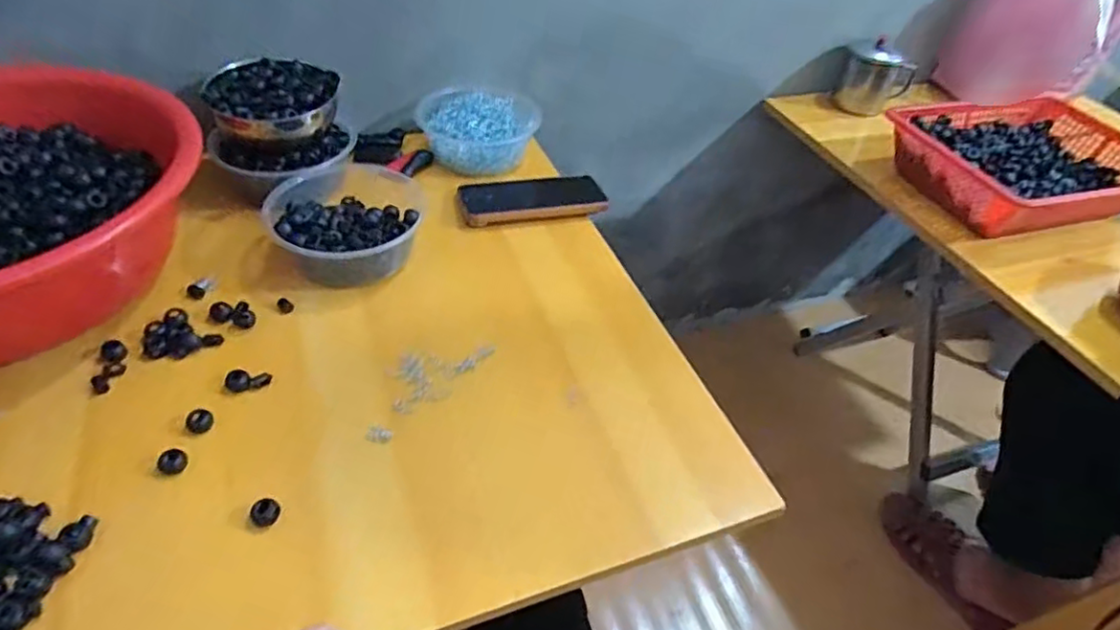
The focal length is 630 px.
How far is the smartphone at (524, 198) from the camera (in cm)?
71.2
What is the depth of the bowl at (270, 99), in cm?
65.1
